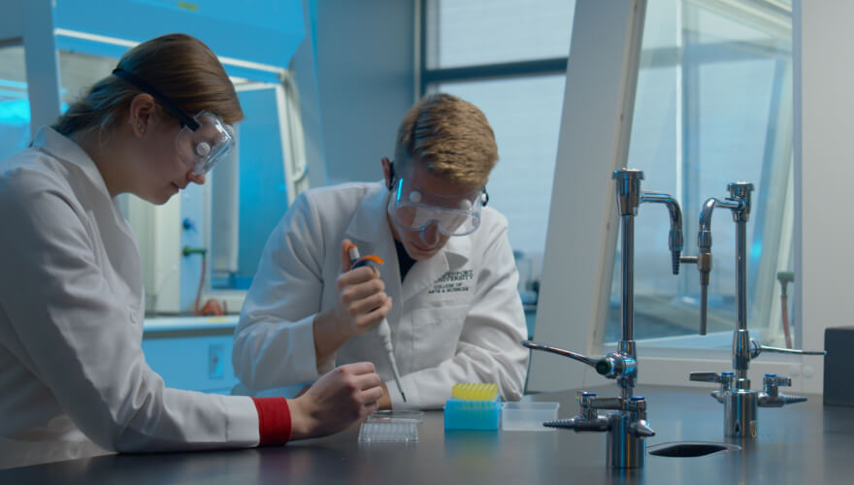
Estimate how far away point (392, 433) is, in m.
1.39
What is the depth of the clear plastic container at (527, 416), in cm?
153.3
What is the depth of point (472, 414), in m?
1.52
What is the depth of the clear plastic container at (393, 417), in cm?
156.7
